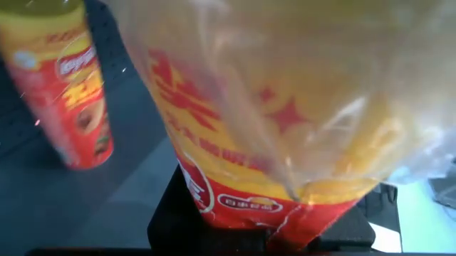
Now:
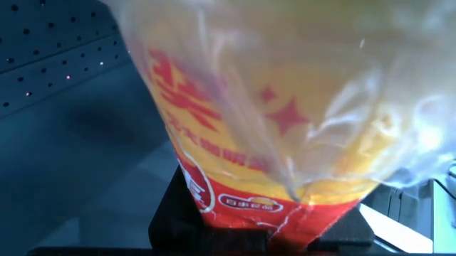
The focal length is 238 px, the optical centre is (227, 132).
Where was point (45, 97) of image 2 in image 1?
out of view
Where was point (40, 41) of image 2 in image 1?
out of view
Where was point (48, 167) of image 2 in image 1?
out of view
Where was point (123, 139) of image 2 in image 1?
[67, 201]
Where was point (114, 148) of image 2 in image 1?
[57, 213]
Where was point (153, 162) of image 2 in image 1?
[102, 220]
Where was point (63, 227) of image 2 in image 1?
out of view
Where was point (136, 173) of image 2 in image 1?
[83, 236]
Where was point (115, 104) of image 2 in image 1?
[57, 163]
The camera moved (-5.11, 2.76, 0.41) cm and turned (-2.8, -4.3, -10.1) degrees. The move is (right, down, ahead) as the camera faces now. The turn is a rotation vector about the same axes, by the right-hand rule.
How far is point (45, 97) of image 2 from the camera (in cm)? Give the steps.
Same point in image 1: out of view, so can't triangulate
Depth by eye ≈ 30.0 cm
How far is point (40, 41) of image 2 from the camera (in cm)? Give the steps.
Same point in image 1: out of view, so can't triangulate
Depth by eye ≈ 25.7 cm
